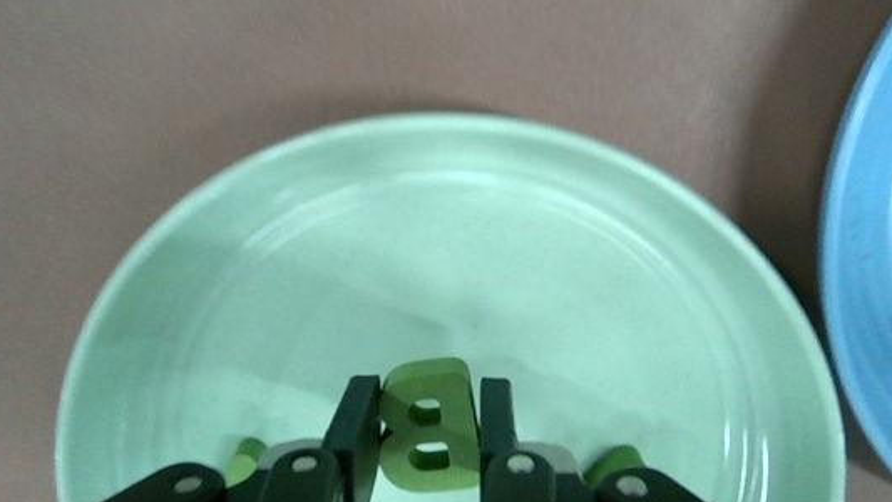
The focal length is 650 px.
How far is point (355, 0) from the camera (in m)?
0.164
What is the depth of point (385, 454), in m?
0.151
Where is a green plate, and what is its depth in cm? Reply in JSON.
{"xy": [514, 246], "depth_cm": 17.1}
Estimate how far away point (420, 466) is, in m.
0.151
